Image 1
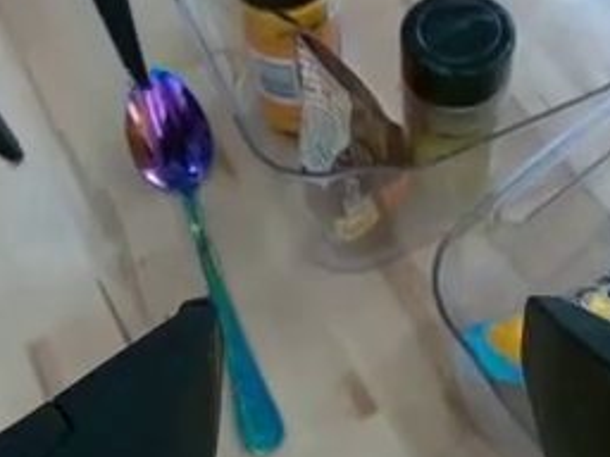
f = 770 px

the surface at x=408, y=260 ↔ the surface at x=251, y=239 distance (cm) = 7.8
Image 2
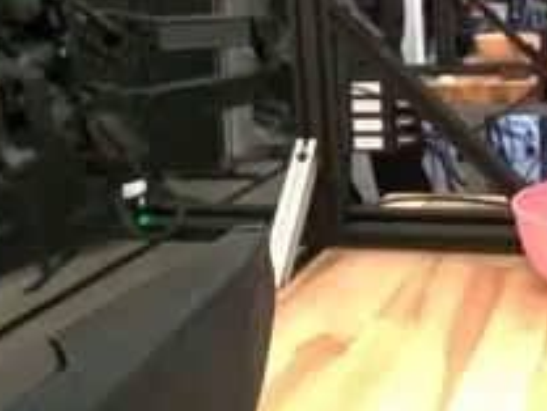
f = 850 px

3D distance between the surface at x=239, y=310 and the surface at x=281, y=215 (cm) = 67.5
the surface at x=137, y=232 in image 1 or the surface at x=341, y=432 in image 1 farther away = surface at x=137, y=232 in image 1
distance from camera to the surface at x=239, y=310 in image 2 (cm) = 9.8
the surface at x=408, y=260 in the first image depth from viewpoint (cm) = 37.1
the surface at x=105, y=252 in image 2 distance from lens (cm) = 361.7
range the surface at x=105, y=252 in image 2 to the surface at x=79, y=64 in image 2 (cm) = 278.8
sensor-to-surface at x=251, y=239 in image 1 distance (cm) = 38.7
